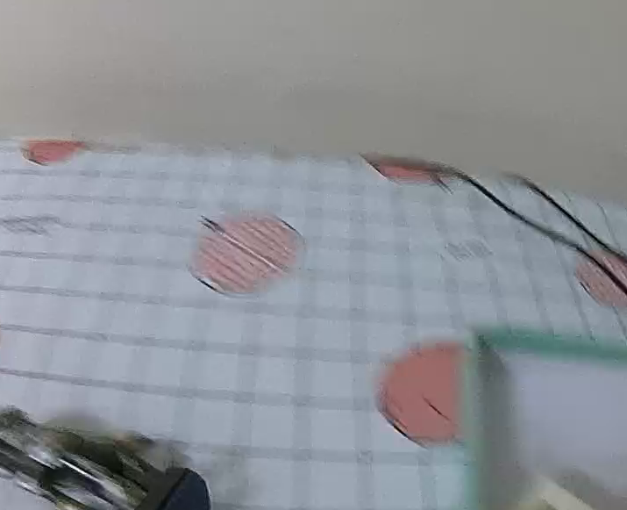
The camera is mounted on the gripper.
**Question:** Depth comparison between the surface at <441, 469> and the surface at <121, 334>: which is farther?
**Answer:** The surface at <121, 334> sits farther back.

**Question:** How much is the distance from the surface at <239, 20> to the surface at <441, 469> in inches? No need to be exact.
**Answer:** About 15 inches.

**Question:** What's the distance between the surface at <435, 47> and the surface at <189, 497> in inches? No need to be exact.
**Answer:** Best guess: 16 inches.

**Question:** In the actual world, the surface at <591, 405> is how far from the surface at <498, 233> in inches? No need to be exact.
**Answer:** Approximately 6 inches.

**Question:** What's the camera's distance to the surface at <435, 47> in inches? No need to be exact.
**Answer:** Looks like 17 inches.

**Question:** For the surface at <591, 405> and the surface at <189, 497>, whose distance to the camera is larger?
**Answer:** The surface at <591, 405> is deeper.

